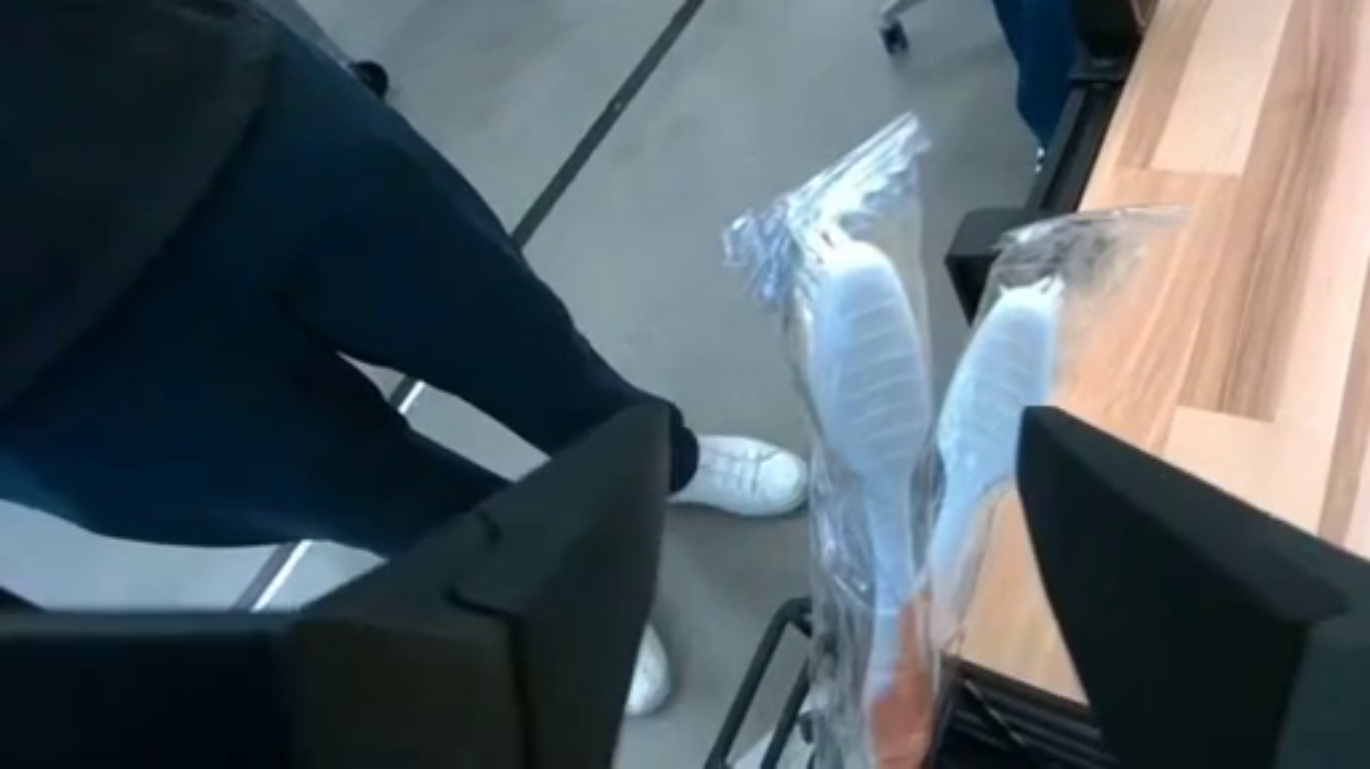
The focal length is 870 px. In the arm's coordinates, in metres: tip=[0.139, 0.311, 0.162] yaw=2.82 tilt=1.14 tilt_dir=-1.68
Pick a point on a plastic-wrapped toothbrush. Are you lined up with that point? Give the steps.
Plastic-wrapped toothbrush: at (1008, 367)
Going straight down, the gripper lands at: (872, 478)
Offset right in the picture ≈ 0.020 m
Offset up in the picture ≈ 0.016 m
Picture right, in the arm's axes = (cos(yaw), sin(yaw)) = (cos(2.82), sin(2.82)) = (-0.949, 0.316)
Picture up, in the arm's axes = (-sin(yaw), cos(yaw)) = (-0.316, -0.949)
Move = offset right × picture right + offset up × picture up = 0.020 × (-0.949, 0.316) + 0.016 × (-0.316, -0.949) = (-0.024, -0.009) m
New position = tip + move = (0.139, 0.311) + (-0.024, -0.009) = (0.115, 0.302) m
Length of the move = √((-0.024)² + (-0.009)²) = 0.026 m
Lined up (within 0.02 m)? 0.026 ≥ 0.02, so no
